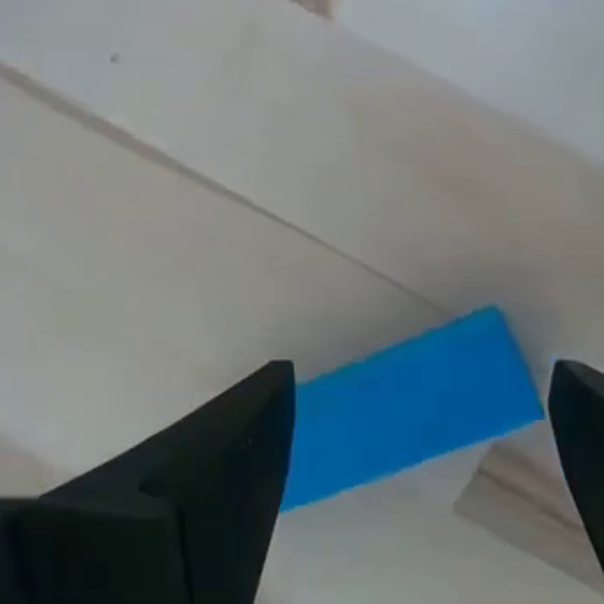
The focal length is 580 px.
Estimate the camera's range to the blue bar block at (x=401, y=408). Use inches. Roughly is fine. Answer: It's 5 inches away.
